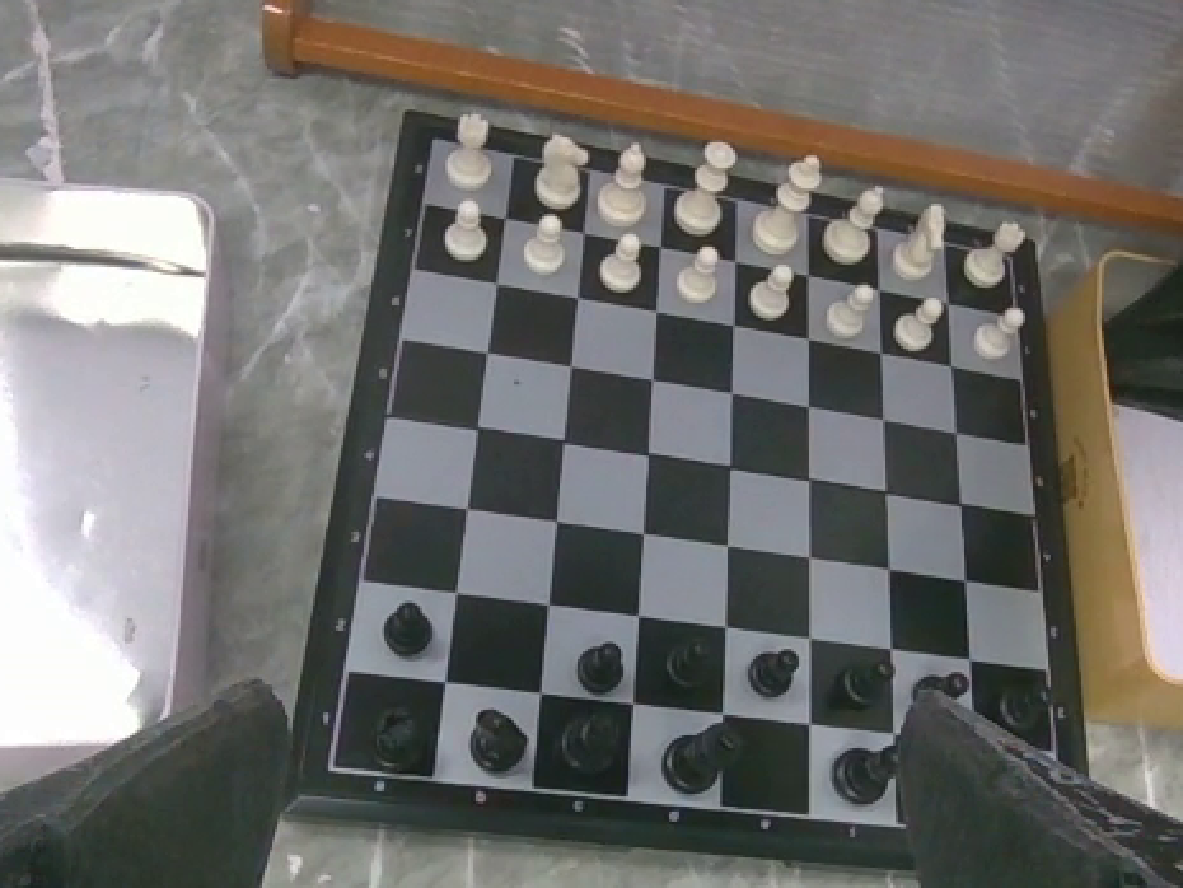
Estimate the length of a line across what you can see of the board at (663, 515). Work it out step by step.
True size ≈ 27.9 cm
Edges: (341, 460), (1068, 585)
Size in the image = √((1068 − 341)² + (585 − 460)²) = 738 px
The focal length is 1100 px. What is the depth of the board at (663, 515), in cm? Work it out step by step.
Depth = focal length × true size ÷ size in the image = 1100 × 27.9 ÷ 738 = 41.6 cm
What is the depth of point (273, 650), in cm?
37.0
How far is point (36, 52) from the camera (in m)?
0.43
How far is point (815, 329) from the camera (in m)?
0.45
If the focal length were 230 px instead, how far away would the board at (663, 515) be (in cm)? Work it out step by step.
Depth = focal length × true size ÷ size in the image = 230 × 27.9 ÷ 738 = 8.7 cm
